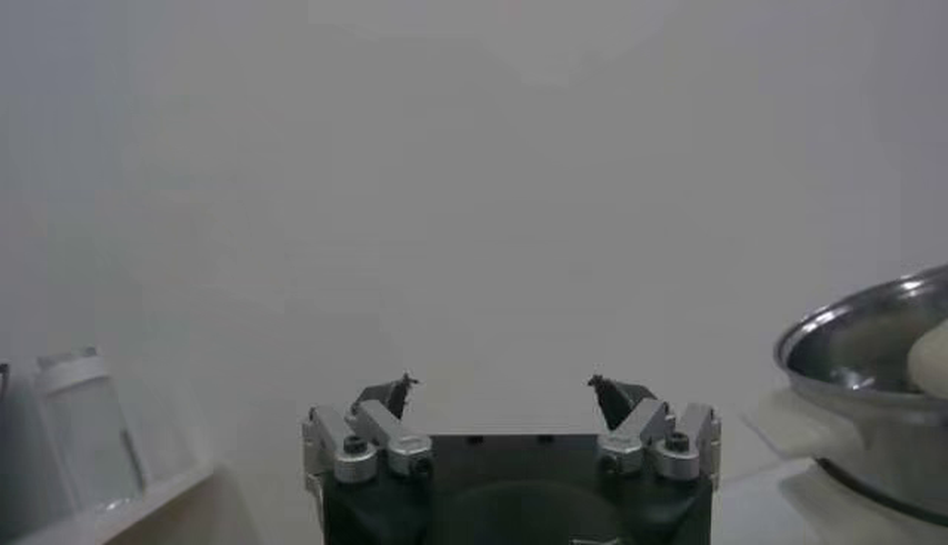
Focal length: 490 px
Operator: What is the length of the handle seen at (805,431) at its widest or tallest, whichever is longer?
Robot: 0.065 m
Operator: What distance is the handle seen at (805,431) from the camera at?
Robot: 0.306 m
